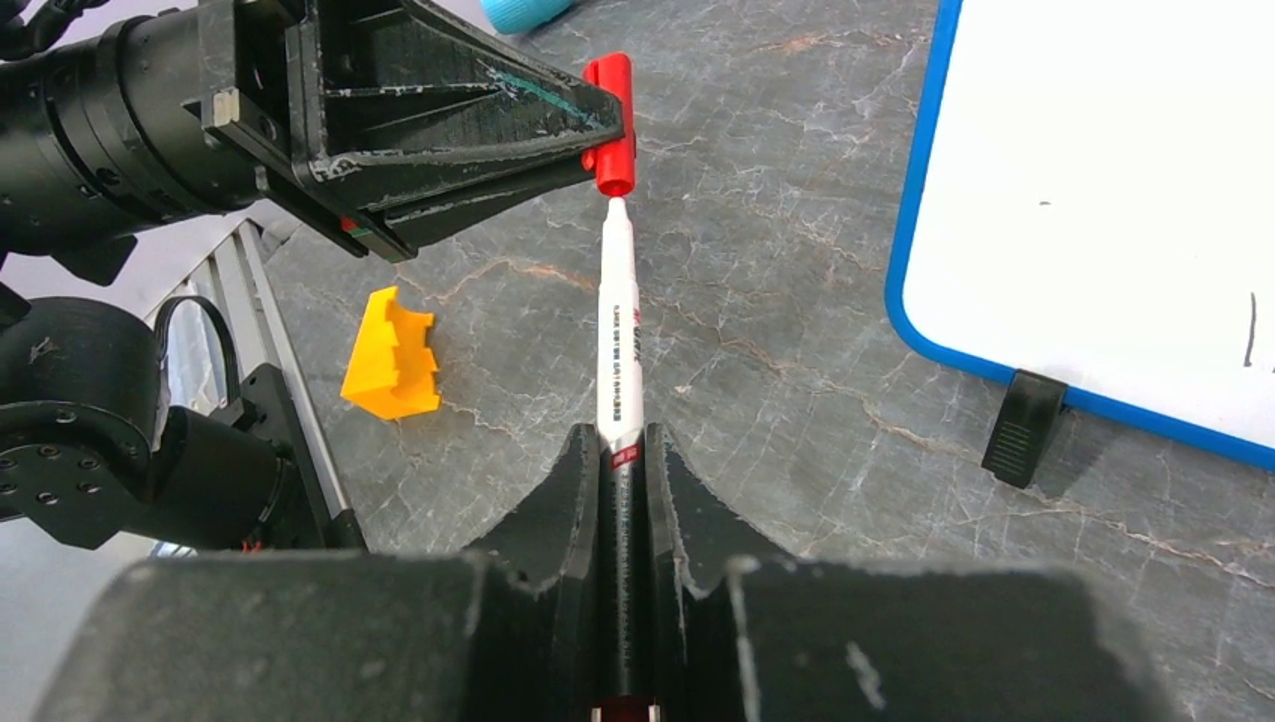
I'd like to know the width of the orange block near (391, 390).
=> Roughly 4.0 cm.
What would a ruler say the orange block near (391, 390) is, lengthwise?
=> Roughly 7.0 cm.
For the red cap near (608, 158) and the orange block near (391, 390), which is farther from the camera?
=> The orange block.
